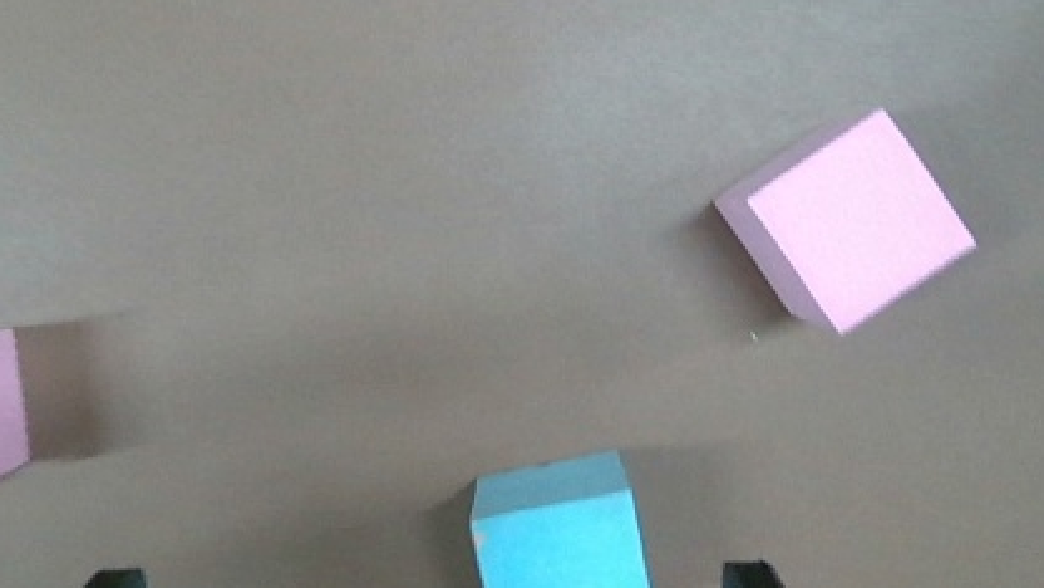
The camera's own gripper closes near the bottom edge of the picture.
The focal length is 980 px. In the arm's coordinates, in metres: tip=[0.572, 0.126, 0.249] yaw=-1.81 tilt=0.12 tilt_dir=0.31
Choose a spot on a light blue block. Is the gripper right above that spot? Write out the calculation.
Light blue block: pixel (555, 531)
Spot straight below the gripper: (509, 352)
Error right in the image ≈ 0.019 m
Error up in the image ≈ -0.058 m
Image right, in the arm's axes = (cos(yaw), sin(yaw)) = (cos(-1.81), sin(-1.81)) = (-0.237, -0.972)
Image up, in the arm's axes = (-sin(yaw), cos(yaw)) = (0.972, -0.237)
Move = error right × image right + error up × image up = 0.019 × (-0.237, -0.972) + (-0.058) × (0.972, -0.237) = (-0.061, -0.005) m
Goal = tip + move = (0.572, 0.126) + (-0.061, -0.005) = (0.511, 0.121) m
Length of the move = √((-0.061)² + (-0.005)²) = 0.061 m
Lined up (within 0.02 m)? 0.061 ≥ 0.02, so no
